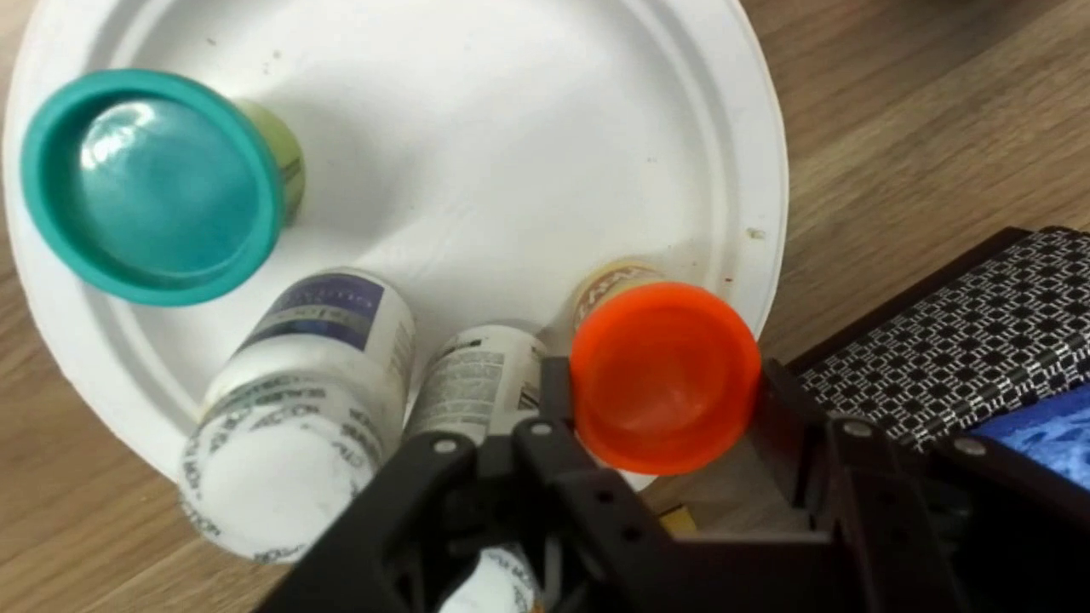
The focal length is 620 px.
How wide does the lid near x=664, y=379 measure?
4.8cm
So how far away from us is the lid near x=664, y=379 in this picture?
It's roughly 16.0cm from the lens.
